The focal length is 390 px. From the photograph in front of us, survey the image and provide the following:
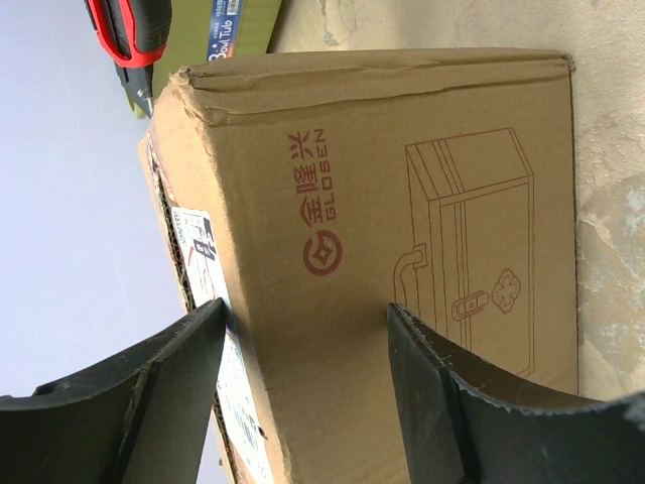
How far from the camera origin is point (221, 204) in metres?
0.12

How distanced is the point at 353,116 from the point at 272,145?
0.03 metres

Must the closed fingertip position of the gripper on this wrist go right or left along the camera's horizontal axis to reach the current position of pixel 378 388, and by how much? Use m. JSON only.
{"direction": "right", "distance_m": 0.028}

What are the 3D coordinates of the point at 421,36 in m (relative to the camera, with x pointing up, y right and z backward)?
(0.145, 0.065, -0.271)

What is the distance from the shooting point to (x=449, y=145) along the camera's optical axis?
15.8 cm

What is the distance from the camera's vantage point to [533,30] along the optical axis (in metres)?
0.20

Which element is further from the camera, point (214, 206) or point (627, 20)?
point (627, 20)

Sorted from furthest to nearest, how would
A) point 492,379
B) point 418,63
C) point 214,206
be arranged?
point 418,63, point 214,206, point 492,379

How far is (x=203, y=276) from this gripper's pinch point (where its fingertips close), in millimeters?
50

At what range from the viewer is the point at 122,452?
0.233 feet

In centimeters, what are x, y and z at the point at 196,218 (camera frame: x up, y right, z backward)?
(1.0, -5.0, -14.8)

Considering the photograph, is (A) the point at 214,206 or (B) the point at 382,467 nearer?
(A) the point at 214,206

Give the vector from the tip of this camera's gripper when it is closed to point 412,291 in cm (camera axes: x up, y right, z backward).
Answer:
(0.6, 4.2, -0.9)

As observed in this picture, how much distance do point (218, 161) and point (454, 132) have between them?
96 mm

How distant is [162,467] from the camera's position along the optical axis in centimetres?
8.8

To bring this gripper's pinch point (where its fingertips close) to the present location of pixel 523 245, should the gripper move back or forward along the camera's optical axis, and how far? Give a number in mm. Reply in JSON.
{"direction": "forward", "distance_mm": 39}

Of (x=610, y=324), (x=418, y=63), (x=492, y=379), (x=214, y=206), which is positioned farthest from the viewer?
(x=610, y=324)

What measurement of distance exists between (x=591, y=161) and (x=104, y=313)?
53.1cm

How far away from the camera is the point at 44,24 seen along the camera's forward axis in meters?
0.50

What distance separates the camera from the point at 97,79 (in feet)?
1.70

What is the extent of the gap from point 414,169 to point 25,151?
20.87 inches

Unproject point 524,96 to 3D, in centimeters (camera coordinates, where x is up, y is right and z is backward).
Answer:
(6.8, 8.9, -17.7)

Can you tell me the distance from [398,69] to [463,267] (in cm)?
8.5

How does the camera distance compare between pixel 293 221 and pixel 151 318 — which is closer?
pixel 293 221

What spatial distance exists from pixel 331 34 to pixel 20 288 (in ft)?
1.50

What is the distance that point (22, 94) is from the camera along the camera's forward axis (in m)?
0.48

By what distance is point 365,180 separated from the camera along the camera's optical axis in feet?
0.46
